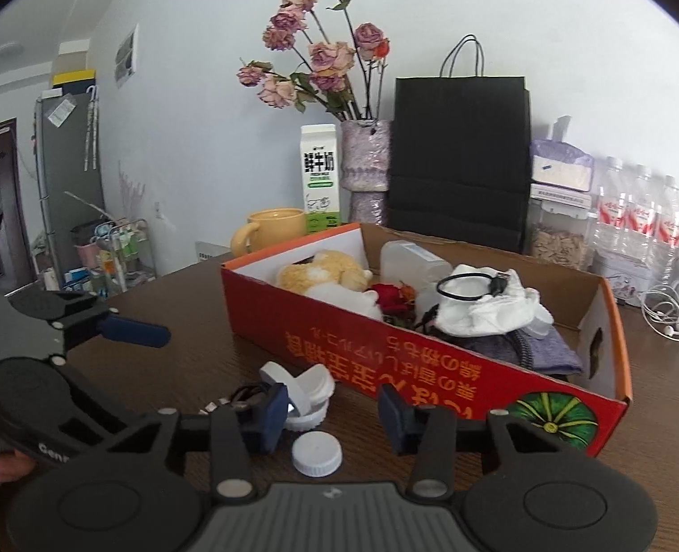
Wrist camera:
Camera distance of the surface at (550,363)?
a) 2 in
b) 3 in
c) 5 in
d) 8 in
d

Depth comparison between the surface at (196,347) and the surface at (458,111): which is farther?
a) the surface at (196,347)
b) the surface at (458,111)
b

Compute the depth of the surface at (92,274) in camera coordinates.
a) 72 in
b) 147 in
c) 297 in
d) 36 in
a

Range to the surface at (153,91)?
a) 50 in
b) 27 in
a

How far into the scene is the surface at (306,495), counting from the camera?
a) 4 in
b) 2 in
c) 1 in
b

